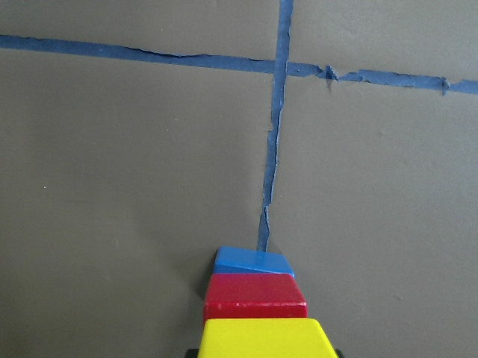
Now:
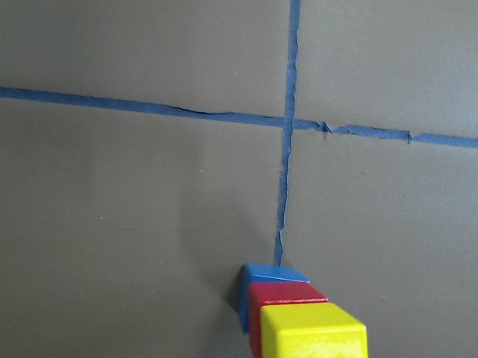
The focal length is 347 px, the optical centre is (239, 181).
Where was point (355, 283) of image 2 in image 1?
[363, 275]
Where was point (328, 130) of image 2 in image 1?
[333, 77]
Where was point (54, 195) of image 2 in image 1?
out of view
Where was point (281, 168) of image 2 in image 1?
[270, 127]
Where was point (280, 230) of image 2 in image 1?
[266, 206]
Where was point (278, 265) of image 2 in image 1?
[262, 249]
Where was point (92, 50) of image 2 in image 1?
out of view
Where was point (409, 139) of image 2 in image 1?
[444, 88]
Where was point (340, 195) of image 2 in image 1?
[347, 163]
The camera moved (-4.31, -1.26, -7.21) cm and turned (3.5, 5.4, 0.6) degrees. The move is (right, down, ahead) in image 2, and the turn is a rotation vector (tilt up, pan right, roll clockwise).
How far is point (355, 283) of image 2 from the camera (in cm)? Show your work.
Match in image 1: (363, 275)
Lens distortion: small
Corrected for the turn = (363, 275) rotated by (-3.5, -5.4, -0.6) degrees = (330, 294)
Disparity in x = 330 - 355 = -25 px
Pixels from centre = 330 - 239 = 91 px
Depth = (focal length × move right - pixels from centre × move ahead) / disparity = (347 × (-4.31) - 91 × (-7.21)) / (-25) = (-1495.57 - (-656.11)) / (-25) = -839.46 / (-25) = 33.6 cm
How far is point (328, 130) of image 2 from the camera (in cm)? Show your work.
Match in image 1: (333, 77)
Lens distortion: small
Corrected for the turn = (333, 77) rotated by (-3.5, -5.4, -0.6) degrees = (297, 101)
Disparity in x = 297 - 328 = -31 px
Pixels from centre = 297 - 239 = 58 px
Depth = (focal length × move right - pixels from centre × move ahead) / disparity = (347 × (-4.31) - 58 × (-7.21)) / (-31) = (-1495.57 - (-418.18)) / (-31) = -1077.39 / (-31) = 34.8 cm
